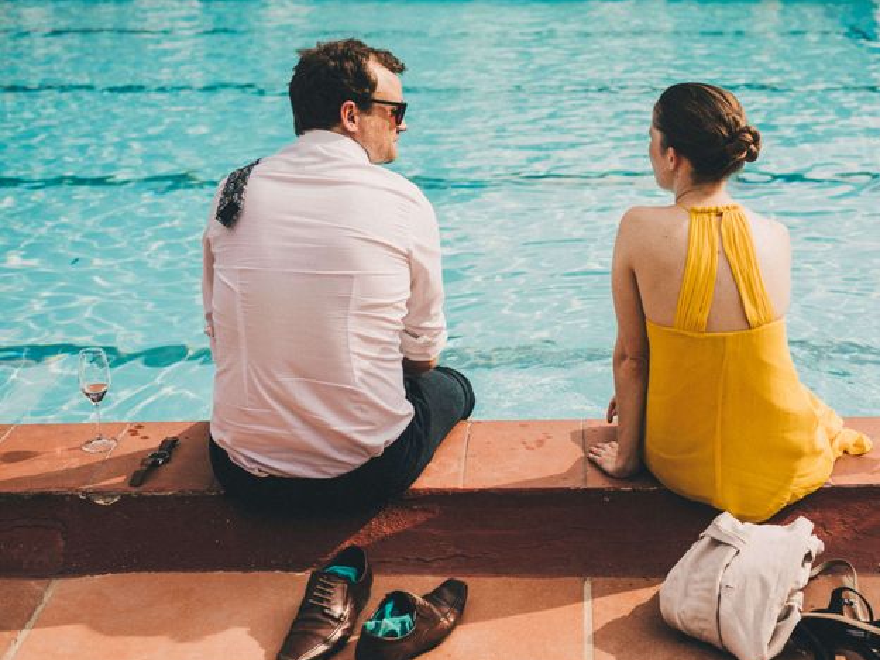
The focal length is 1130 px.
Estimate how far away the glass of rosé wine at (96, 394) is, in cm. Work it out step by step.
Edge pixels: (93, 347), (100, 453)
Actual size: about 30.3 cm
Size in pixels = sqrt((100 - 93)^2 + (453 - 347)^2) = 106 px
Distance from the camera = focal length * actual size / size in pixels = 1130 * 30.3 / 106 = 323.0 cm
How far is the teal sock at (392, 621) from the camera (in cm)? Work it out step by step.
Edge pixels: (363, 624), (414, 624)
Actual size: about 12.1 cm
Size in pixels = 414 - 363 = 51 px
Distance from the camera = focal length * actual size / size in pixels = 1130 * 12.1 / 51 = 268.1 cm
